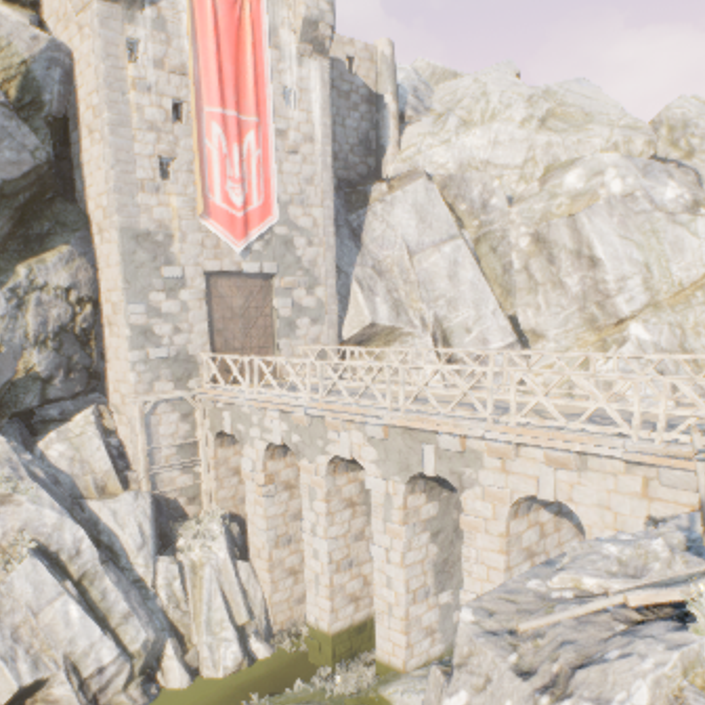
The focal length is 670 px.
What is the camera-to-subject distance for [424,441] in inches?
626

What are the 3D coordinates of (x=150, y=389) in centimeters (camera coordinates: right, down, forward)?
(-676, 130, 2209)

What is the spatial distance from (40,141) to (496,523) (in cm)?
1774

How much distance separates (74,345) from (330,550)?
1077 cm

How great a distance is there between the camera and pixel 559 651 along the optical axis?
14.1ft

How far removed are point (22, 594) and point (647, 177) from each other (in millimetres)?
29570

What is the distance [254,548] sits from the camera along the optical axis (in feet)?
71.1

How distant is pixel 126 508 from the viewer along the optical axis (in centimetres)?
2040

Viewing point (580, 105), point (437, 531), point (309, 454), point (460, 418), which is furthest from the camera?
point (580, 105)

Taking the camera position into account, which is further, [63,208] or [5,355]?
[63,208]

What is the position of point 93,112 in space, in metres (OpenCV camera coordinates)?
(-8.15, -7.37, 21.82)

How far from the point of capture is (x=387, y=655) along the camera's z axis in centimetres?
1731

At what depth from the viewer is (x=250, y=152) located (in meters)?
24.6

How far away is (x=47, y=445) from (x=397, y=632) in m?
12.2

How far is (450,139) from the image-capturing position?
3339cm

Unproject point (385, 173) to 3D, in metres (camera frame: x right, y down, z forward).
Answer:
(1.46, -8.20, 33.01)

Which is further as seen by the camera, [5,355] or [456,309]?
[456,309]

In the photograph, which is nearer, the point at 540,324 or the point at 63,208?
the point at 63,208

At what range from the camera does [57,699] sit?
16627 mm

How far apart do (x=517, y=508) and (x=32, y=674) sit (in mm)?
12997

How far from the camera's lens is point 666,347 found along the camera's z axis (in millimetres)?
28288

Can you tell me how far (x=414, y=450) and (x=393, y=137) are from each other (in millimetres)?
20865

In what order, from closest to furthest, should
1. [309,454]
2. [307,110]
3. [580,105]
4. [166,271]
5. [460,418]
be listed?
[460,418] → [309,454] → [166,271] → [307,110] → [580,105]
